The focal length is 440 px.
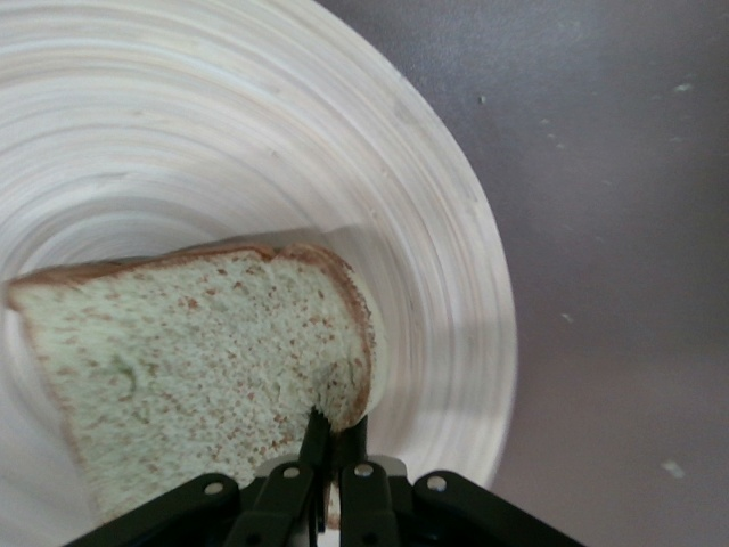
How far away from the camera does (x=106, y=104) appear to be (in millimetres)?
162

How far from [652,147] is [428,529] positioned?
0.176 metres

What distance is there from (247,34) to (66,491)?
223 millimetres

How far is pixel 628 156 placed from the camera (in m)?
0.186

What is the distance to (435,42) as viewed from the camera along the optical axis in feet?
0.561

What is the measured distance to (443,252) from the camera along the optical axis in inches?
6.99

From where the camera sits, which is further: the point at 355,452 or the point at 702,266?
the point at 702,266

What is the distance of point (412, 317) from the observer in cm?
18.7

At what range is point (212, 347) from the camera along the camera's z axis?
0.524 ft

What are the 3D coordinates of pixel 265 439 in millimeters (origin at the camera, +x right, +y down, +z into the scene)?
(-37, 60, 160)

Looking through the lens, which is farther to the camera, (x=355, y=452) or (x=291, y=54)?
(x=291, y=54)

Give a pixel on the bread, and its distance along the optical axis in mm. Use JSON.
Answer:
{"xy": [195, 354], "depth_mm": 161}

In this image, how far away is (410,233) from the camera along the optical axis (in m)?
0.176

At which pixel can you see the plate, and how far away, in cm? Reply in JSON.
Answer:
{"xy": [286, 149], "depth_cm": 17.0}

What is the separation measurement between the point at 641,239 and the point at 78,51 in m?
0.239

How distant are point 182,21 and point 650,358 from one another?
248mm

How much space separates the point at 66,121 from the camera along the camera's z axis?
0.164 metres

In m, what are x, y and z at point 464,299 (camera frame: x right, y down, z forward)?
(0.040, 0.010, 0.182)

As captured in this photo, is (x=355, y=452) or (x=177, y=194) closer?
(x=355, y=452)
